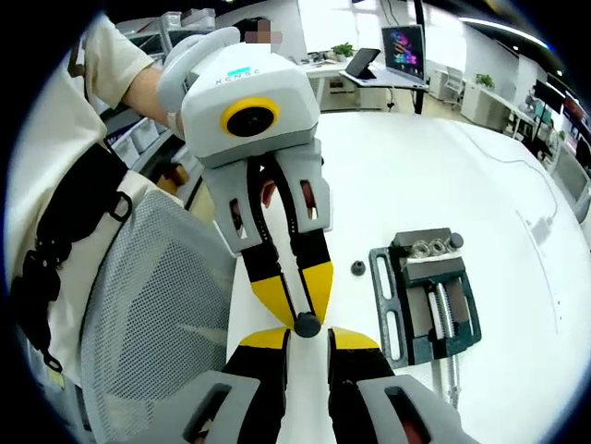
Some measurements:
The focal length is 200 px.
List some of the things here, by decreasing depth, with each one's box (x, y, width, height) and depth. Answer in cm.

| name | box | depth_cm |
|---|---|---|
| metal ring | [410, 240, 20, 18] | 18.8 |
| metal ring | [428, 239, 19, 17] | 18.3 |

